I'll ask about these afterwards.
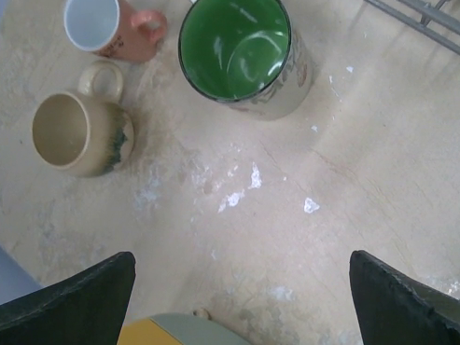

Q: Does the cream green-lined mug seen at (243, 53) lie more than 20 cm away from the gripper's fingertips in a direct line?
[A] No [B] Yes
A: B
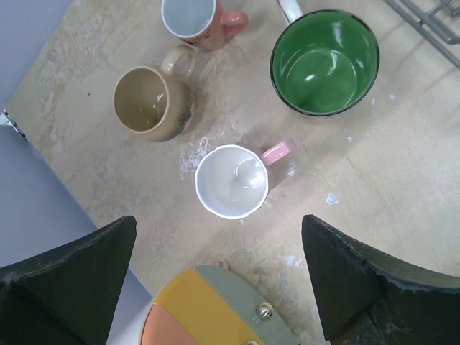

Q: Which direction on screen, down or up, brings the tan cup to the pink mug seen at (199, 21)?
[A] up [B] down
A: A
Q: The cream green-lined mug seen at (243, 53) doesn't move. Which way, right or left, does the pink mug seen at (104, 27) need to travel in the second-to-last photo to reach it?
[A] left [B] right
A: B
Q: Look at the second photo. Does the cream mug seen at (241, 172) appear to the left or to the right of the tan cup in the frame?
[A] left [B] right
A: B
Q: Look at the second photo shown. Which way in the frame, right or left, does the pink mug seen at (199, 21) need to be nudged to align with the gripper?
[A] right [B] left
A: A
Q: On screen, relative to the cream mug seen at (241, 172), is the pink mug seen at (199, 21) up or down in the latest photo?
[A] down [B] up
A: B
